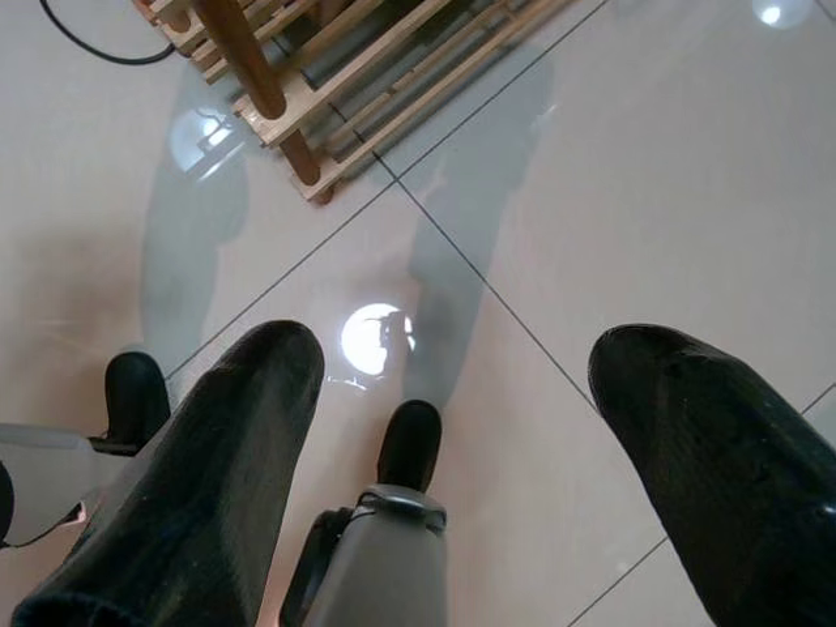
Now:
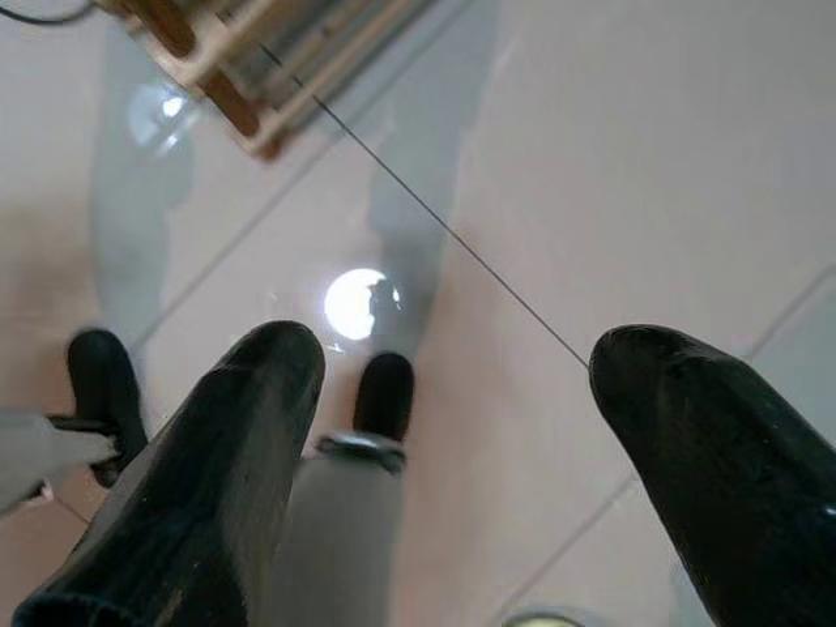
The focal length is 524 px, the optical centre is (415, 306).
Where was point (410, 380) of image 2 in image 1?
[438, 431]
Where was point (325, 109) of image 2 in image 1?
[380, 160]
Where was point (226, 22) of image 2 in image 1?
[314, 87]
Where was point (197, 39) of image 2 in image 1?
[286, 102]
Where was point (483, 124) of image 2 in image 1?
[529, 186]
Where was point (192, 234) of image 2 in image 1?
[239, 269]
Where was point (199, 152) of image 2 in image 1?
[253, 191]
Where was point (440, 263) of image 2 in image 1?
[477, 315]
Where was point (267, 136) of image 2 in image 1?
[324, 184]
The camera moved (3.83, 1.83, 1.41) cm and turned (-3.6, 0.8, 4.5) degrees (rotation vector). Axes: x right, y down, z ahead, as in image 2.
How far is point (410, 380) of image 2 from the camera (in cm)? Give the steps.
Match in image 1: (438, 431)
Lens distortion: small
Without the rotation = (438, 431) rotated by (3.6, -0.8, -4.5) degrees = (439, 395)
Parallax in x = 439 - 410 = 29 px
Pixels from centre = 439 - 415 = 24 px
Depth = (focal length · move right - pixels from centre · move ahead) / parallax = (524 · 3.83 - 24 · 1.41) / 29 = (2006.92 - 33.84) / 29 = 1973.08 / 29 = 68.0 cm
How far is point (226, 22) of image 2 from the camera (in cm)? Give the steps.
Match in image 1: (314, 87)
Lens distortion: small
Without the rotation = (314, 87) rotated by (3.6, -0.8, -4.5) degrees = (285, 56)
Parallax in x = 285 - 226 = 59 px
Pixels from centre = 285 - 415 = -130 px
Depth = (focal length · move right - pixels from centre · move ahead) / parallax = (524 · 3.83 - (-130) · 1.41) / 59 = (2006.92 - (-183.3)) / 59 = 2190.22 / 59 = 37.1 cm
